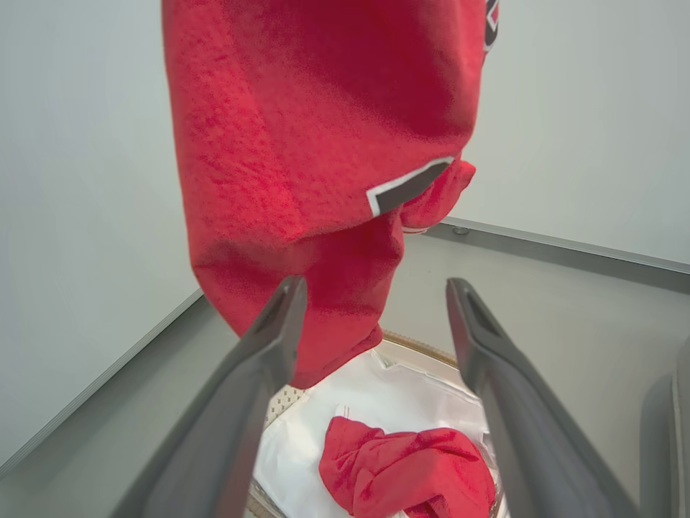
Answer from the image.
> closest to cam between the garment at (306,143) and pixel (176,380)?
The garment at (306,143)
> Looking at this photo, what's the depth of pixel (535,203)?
61.7 centimeters
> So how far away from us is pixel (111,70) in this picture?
46.4 centimeters
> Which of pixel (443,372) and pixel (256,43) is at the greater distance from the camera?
Pixel (443,372)
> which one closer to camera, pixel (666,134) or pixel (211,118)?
Pixel (211,118)
